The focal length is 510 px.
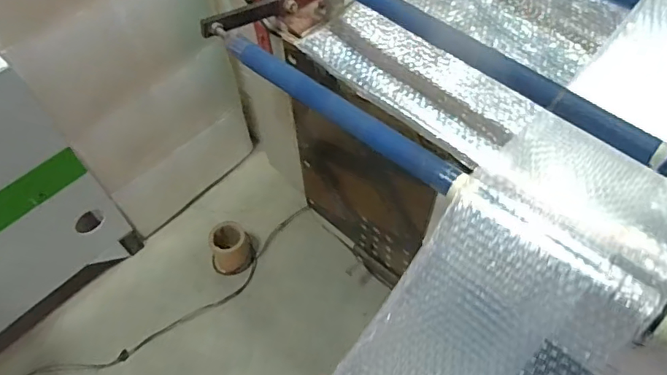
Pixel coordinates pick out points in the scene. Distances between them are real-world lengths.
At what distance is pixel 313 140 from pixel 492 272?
65.7cm

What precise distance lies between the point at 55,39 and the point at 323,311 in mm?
895

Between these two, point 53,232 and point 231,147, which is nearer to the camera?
point 53,232

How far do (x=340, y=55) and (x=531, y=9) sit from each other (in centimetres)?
35.8

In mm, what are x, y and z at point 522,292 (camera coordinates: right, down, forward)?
(211, 118, 564)

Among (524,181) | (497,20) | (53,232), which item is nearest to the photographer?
(524,181)

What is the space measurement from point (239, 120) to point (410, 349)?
42.18 inches

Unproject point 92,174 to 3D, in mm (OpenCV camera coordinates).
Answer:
(-602, -32, 1262)

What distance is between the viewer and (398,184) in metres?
0.996

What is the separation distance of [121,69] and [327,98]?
0.671 metres

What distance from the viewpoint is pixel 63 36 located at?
1041 millimetres

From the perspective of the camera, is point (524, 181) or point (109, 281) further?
point (109, 281)

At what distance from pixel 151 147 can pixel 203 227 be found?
34.8 cm

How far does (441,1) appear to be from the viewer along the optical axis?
2.981 ft

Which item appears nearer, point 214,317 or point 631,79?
point 631,79

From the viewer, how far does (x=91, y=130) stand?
1.199 metres

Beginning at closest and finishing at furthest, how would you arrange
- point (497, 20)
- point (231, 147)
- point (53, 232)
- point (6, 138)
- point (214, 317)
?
point (497, 20)
point (6, 138)
point (53, 232)
point (214, 317)
point (231, 147)

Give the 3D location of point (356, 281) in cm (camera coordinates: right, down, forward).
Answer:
(6.1, 25.1, 134.2)

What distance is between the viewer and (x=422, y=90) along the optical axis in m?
0.803

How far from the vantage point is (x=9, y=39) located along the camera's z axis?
968mm

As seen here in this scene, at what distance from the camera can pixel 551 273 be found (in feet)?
1.806

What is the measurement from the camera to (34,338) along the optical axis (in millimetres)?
1350

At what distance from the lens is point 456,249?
59.4 centimetres
